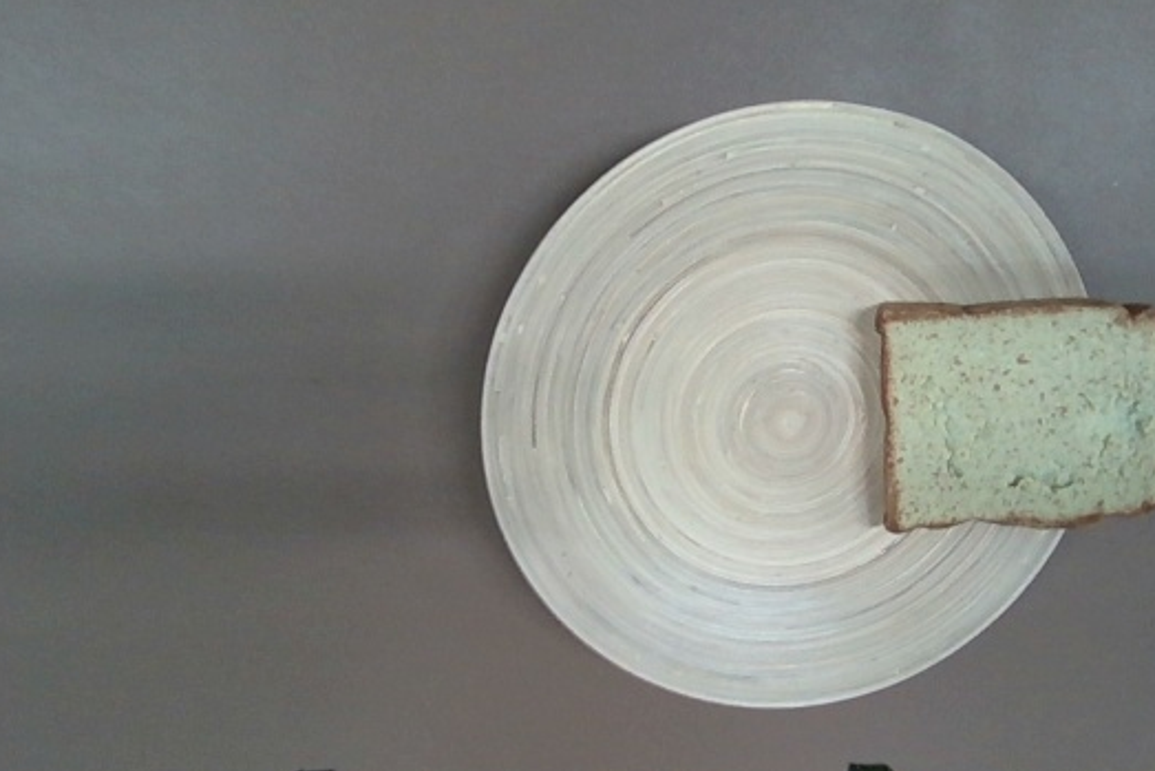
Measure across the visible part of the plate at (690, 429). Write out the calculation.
Physical size ≈ 30.1 cm
Edge pixels: (749, 708), (803, 103)
Apparent size = √((803 - 749)² + (708 - 103)²) = 607 px
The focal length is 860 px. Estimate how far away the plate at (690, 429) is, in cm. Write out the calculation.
Depth = focal length × physical size / apparent size = 860 × 30.1 / 607 = 42.6 cm
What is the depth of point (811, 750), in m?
0.509
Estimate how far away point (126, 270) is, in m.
0.399
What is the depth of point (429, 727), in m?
0.482
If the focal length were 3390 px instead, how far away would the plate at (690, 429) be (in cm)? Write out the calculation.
Depth = focal length × physical size / apparent size = 3390 × 30.1 / 607 = 168.1 cm
